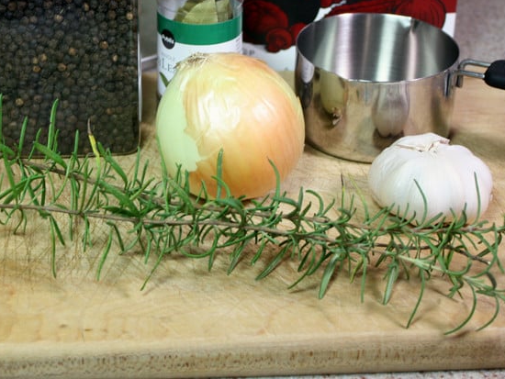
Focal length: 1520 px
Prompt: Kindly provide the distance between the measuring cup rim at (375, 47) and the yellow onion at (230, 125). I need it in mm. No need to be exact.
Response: Just about 155 millimeters.

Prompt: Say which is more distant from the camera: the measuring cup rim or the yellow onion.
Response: The farther one is the measuring cup rim.

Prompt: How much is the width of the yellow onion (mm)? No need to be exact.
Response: 74 millimeters

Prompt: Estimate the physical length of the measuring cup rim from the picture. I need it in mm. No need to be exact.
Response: close to 92 millimeters

